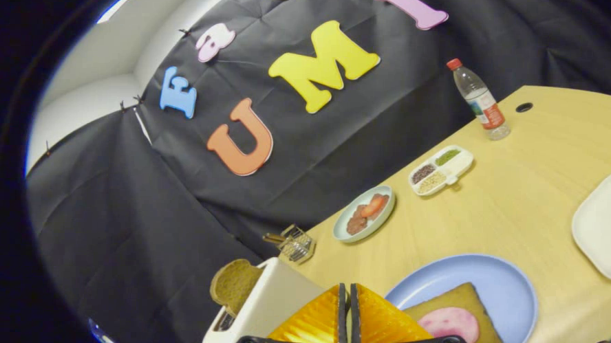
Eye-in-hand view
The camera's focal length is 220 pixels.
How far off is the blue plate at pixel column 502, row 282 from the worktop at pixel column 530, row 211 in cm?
13.6 cm
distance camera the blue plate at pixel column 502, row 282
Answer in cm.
12.8 cm
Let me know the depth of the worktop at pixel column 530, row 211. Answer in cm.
17.6 cm
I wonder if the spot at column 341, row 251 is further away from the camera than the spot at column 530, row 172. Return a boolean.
true
